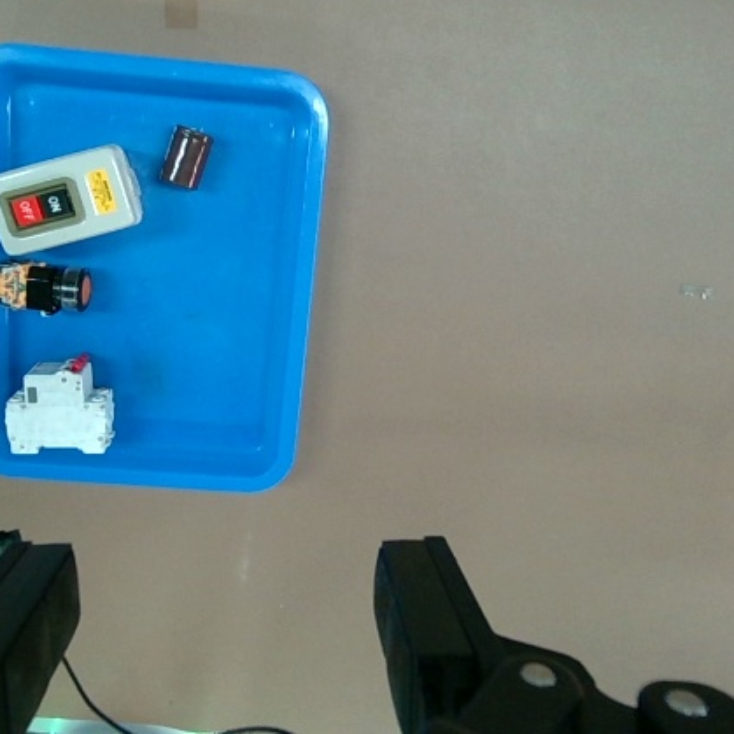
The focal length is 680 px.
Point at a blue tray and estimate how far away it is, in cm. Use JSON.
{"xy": [191, 330], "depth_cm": 55.9}
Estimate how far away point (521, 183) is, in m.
0.541
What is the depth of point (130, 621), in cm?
62.5
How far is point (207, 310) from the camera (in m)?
0.556
